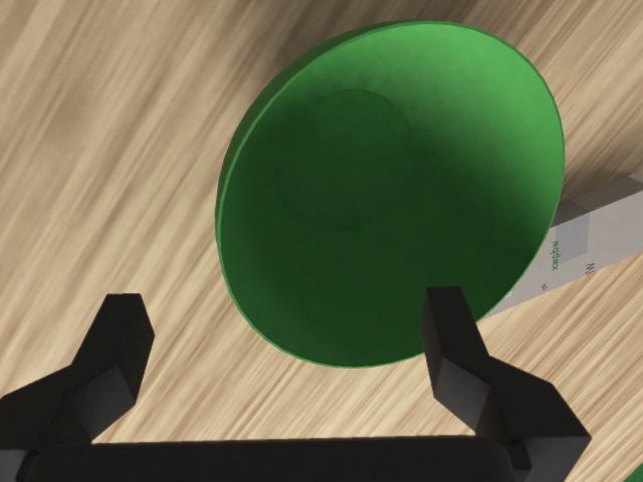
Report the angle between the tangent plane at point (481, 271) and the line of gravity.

approximately 13°

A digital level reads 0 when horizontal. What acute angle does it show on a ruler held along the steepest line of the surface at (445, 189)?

approximately 49°

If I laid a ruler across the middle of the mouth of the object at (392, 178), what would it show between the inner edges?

approximately 6.1 inches

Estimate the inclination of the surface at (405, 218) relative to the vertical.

approximately 48°

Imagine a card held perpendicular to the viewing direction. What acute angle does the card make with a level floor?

approximately 34°

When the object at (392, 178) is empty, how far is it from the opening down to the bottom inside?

approximately 2.8 inches

